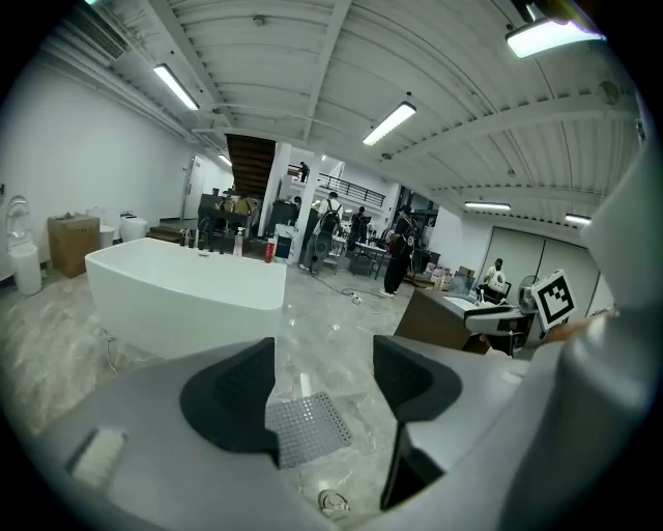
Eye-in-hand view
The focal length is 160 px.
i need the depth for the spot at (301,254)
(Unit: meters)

3.65

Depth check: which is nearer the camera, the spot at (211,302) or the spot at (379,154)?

spot at (211,302)

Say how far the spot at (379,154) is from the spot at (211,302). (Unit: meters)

4.03

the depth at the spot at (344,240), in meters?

3.35

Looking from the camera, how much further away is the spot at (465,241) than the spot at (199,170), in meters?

0.70

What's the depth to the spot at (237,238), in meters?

1.18

